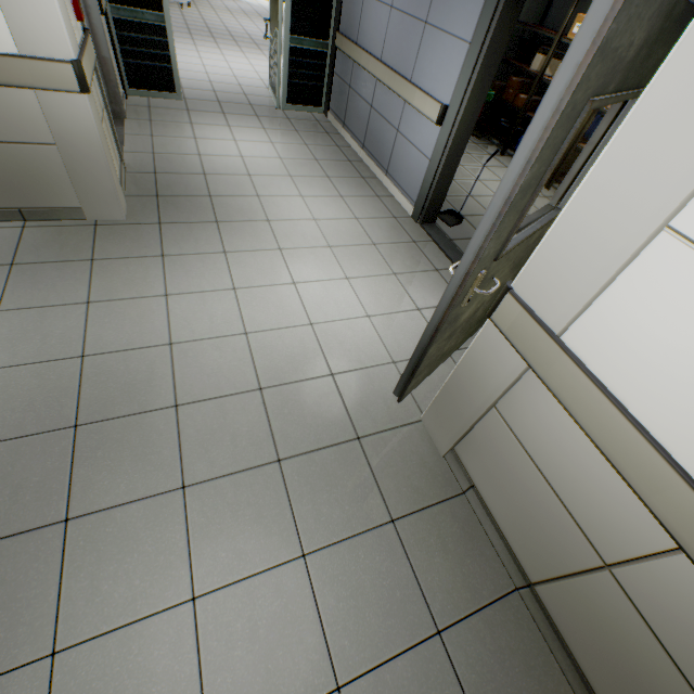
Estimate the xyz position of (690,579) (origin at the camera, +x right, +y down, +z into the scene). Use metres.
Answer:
(1.08, 0.73, 1.09)

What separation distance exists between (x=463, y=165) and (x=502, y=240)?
4991mm

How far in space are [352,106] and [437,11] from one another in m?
2.00

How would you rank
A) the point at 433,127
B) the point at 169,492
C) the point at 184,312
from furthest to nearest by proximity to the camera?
1. the point at 433,127
2. the point at 184,312
3. the point at 169,492

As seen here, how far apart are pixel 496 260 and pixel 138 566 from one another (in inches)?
85.9

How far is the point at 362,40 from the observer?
15.1 ft

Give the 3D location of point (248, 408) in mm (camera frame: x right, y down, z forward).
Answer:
(-611, 381, 2160)

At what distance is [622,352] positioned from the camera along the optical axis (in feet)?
3.82

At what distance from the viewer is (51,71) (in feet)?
7.47

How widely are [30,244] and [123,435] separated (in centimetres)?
198

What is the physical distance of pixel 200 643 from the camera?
143 centimetres

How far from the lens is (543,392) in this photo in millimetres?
1469

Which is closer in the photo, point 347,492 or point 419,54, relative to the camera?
point 347,492

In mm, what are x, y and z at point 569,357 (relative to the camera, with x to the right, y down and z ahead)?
(823, 38, 1282)

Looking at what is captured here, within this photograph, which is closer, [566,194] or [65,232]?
[566,194]

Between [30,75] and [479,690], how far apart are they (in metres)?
4.25

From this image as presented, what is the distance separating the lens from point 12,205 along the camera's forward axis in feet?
9.16

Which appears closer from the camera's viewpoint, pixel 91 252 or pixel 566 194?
pixel 566 194

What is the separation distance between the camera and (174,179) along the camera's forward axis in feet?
12.3

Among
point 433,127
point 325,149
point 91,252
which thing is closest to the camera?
point 91,252

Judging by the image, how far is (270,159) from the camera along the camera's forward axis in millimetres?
4512

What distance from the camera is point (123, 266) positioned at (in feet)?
9.07

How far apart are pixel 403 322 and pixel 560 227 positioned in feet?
5.65
